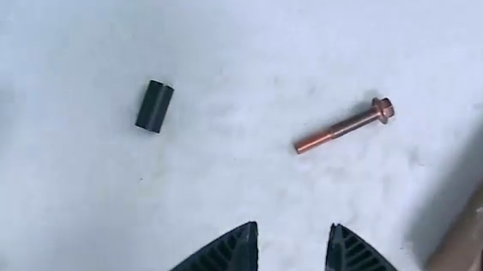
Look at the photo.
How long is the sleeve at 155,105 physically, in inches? 1.3 inches
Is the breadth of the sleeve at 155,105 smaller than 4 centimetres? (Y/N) Y
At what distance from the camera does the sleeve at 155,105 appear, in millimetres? 263 millimetres
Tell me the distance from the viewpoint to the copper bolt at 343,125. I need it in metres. 0.265 metres
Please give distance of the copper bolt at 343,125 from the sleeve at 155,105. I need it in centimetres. 12.8 centimetres
